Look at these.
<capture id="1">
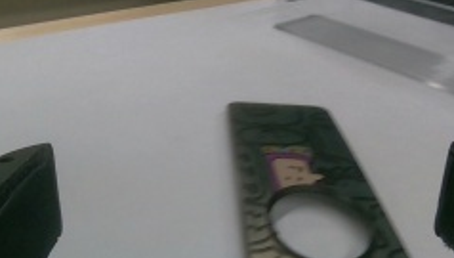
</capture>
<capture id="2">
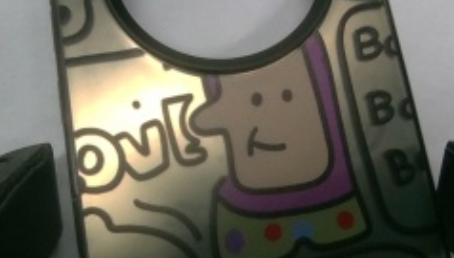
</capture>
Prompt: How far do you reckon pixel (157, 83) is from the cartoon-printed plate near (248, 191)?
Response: ~1.2 inches

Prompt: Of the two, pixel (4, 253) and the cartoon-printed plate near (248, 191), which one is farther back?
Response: the cartoon-printed plate near (248, 191)

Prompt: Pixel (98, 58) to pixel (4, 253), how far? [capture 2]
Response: ~1.7 inches

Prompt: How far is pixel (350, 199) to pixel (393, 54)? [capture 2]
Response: ~1.3 inches

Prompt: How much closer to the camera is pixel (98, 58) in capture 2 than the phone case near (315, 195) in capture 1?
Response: 6.2 inches

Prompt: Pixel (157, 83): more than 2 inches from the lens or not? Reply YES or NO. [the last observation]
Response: YES

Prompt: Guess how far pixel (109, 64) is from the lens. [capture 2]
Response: ~3.5 inches

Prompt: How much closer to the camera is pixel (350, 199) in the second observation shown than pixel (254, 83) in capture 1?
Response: 11.2 inches

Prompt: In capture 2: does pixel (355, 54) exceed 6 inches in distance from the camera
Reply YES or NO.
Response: NO

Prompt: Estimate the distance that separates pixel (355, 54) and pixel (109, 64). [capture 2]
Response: ~2.2 inches

